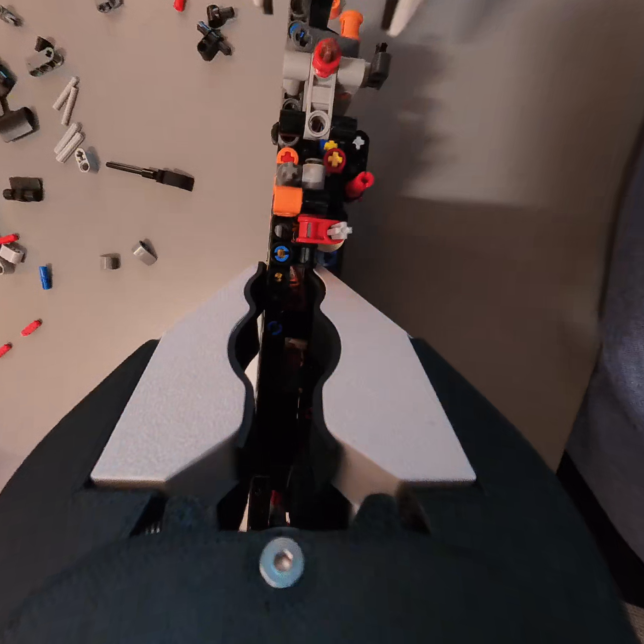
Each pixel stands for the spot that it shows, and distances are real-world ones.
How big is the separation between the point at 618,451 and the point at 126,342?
11.41 inches

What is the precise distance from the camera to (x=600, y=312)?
0.682ft

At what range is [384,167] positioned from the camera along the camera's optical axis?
20.6 centimetres

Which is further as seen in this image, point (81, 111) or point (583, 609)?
point (81, 111)

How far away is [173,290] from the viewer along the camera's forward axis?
229mm

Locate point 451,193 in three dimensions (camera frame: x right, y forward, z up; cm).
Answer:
(6.8, 20.5, 7.0)

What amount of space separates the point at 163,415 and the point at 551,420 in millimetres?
216

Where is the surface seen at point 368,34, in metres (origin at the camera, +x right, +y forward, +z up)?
(0.024, 0.195, 0.155)

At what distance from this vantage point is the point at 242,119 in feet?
0.683

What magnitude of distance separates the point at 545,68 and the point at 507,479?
212mm

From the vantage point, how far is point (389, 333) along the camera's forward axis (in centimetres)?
9.9

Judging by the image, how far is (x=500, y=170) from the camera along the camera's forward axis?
201 millimetres

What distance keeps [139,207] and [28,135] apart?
0.304 feet

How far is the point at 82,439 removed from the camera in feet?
0.217

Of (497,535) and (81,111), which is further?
(81,111)

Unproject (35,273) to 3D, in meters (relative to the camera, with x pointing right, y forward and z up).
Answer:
(-0.200, 0.236, 0.034)

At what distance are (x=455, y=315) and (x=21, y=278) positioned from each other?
28.6cm

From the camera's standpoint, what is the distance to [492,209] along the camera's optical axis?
204 millimetres

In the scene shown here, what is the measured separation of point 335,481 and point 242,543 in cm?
2.6

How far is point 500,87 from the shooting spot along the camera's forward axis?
7.66 inches
